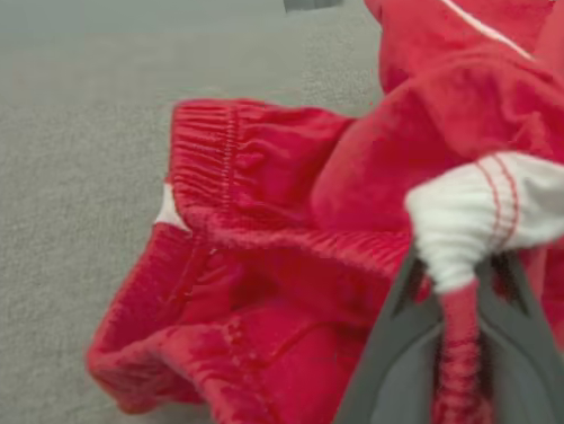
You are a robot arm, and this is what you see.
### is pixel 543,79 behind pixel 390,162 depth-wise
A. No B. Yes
A. No

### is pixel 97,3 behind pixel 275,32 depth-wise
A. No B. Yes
B. Yes

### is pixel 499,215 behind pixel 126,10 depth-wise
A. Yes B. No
B. No

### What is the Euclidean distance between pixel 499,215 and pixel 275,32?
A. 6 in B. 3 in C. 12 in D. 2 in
C. 12 in

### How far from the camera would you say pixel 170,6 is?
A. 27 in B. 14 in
A. 27 in

